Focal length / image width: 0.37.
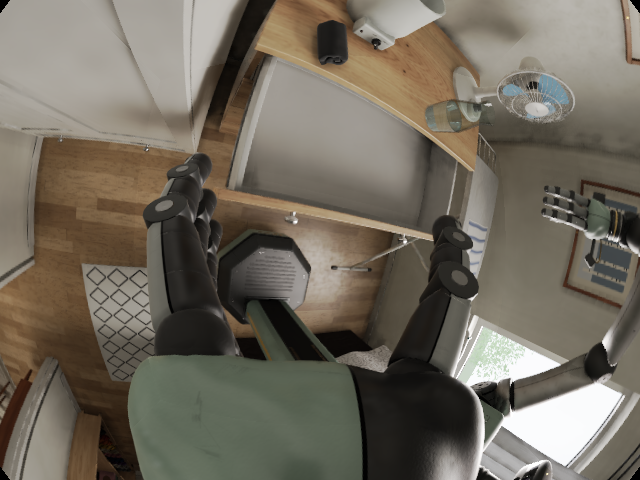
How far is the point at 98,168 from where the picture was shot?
81.6cm

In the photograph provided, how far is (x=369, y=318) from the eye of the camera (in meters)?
2.029

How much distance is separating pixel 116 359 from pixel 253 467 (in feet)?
6.074

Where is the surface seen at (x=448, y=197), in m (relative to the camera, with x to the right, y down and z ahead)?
(0.463, -0.153, 0.757)

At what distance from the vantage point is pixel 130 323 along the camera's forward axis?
1.054 metres

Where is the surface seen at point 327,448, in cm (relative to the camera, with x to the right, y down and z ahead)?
(0.1, 2.6, 2.2)

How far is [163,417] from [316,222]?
1522 mm

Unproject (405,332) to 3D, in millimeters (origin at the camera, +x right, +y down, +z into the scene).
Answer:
(30, 33, 75)

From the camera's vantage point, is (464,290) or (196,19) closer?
(464,290)

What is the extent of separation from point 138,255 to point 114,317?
45.6cm

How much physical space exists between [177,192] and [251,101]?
19.21 inches

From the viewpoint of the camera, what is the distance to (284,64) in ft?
1.630

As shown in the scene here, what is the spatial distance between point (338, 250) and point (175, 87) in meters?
1.497

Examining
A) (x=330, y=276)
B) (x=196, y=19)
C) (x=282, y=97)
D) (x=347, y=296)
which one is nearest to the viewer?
(x=196, y=19)

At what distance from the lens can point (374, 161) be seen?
2.312 feet

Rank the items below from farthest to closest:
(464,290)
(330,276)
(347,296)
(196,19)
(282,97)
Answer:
1. (347,296)
2. (330,276)
3. (282,97)
4. (196,19)
5. (464,290)

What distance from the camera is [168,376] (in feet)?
0.093

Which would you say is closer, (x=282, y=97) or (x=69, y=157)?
(x=282, y=97)

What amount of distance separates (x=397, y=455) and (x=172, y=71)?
360mm

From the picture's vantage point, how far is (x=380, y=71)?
43.5cm

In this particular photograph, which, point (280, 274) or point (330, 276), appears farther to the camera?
point (330, 276)

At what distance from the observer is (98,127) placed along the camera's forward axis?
1.643ft

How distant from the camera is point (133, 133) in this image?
2.020 ft
